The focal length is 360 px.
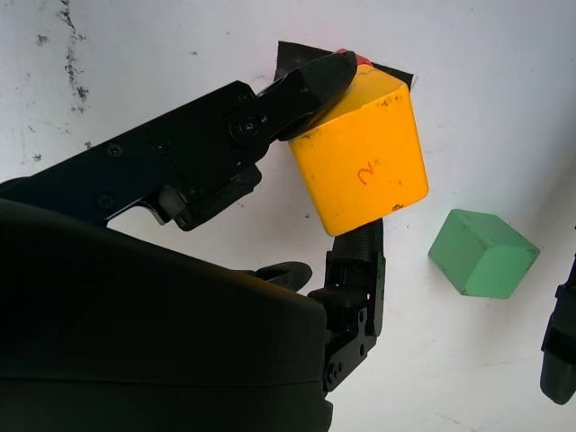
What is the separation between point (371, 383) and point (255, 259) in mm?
219

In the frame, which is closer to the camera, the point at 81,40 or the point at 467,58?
the point at 81,40

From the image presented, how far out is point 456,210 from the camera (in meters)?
0.274

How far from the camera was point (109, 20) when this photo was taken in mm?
174

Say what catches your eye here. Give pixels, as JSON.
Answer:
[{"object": "yellow block", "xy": [362, 160]}]

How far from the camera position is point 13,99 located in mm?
185

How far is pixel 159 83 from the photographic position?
19.3 centimetres

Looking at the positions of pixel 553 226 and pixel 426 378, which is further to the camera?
pixel 426 378

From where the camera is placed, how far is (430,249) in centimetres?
29.2

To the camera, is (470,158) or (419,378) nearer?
(470,158)

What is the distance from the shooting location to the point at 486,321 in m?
0.357

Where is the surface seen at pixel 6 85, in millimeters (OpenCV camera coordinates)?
(-149, -68, 181)

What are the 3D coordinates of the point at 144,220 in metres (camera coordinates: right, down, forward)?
(-0.101, 0.002, 0.236)

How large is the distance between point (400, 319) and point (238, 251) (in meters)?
0.175

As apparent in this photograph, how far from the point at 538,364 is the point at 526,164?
0.949 ft

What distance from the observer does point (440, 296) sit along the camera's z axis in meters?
0.325

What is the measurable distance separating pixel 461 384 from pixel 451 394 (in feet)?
0.064

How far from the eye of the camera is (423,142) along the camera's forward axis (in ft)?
0.788
